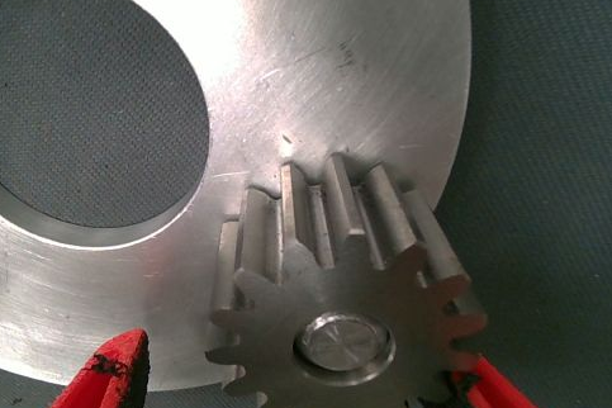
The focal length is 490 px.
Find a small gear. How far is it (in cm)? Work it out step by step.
Pixel: (342, 304)
Edge pixels: (220, 363), (444, 237)
Size in the image = sqrt((444 - 220)^2 + (363 - 237)^2) = 257 px
Actual size: about 4.1 cm
Distance from the camera = focal length * actual size / size in the image = 490 * 4.1 / 257 = 7.8 cm
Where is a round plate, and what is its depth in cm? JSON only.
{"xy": [323, 32], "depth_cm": 7.9}
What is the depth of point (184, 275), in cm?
10.6
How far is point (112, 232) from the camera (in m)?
0.106
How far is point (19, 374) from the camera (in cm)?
13.1
